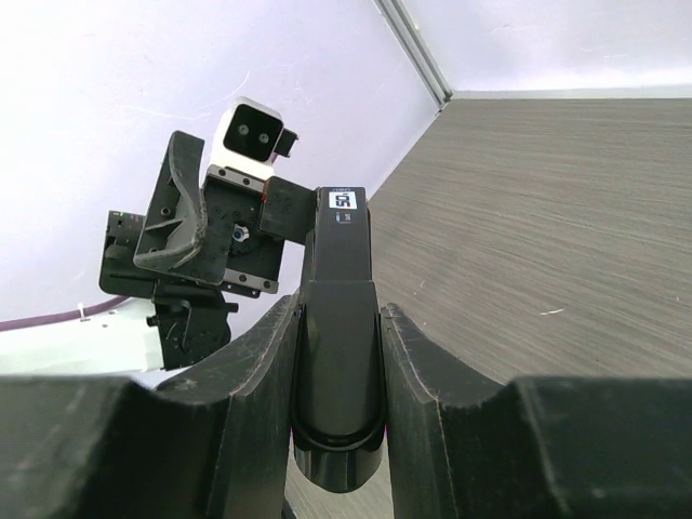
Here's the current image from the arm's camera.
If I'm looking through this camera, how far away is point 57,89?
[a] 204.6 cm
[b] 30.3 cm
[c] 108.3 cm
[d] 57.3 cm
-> d
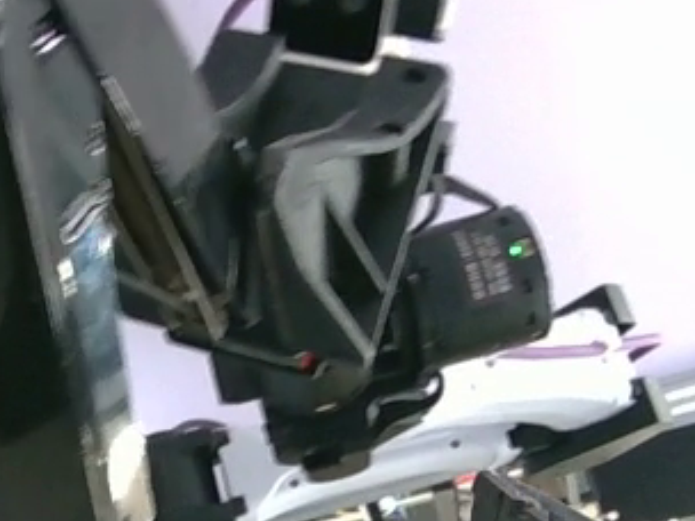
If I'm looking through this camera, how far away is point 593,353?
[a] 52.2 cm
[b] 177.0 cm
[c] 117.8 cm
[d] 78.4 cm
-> a
